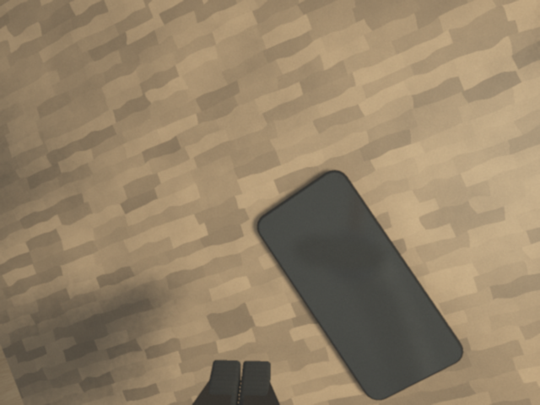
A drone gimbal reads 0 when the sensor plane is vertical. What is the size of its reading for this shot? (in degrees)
77

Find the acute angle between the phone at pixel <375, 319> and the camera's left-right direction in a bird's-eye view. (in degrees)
55

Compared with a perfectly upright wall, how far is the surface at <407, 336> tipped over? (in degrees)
90

